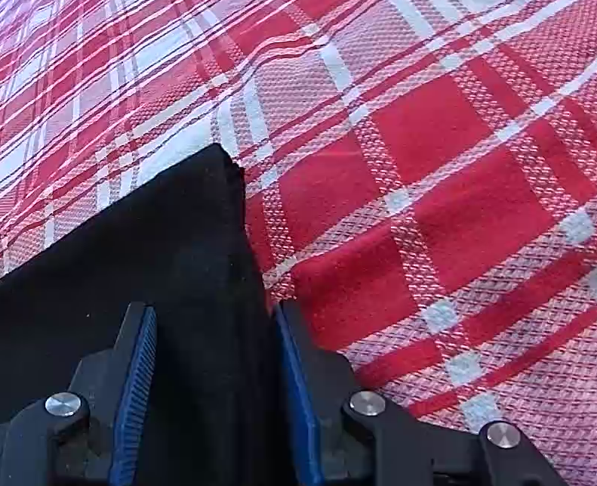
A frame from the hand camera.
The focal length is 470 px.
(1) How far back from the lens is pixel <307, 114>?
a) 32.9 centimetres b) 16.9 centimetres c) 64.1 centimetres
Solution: b
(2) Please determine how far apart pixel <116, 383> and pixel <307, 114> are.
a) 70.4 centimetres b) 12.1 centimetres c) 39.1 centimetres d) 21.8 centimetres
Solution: b
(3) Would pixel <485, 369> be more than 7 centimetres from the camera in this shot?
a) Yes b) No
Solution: a
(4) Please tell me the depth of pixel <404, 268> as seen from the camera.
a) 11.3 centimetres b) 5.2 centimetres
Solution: a
